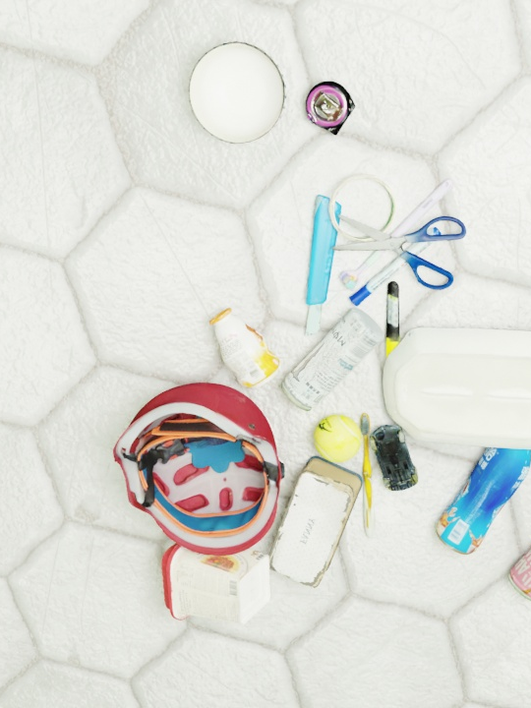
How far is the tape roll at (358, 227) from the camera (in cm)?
113.9
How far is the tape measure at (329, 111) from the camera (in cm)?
110.0
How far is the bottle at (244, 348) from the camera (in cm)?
119.4
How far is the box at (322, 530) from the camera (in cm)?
126.1
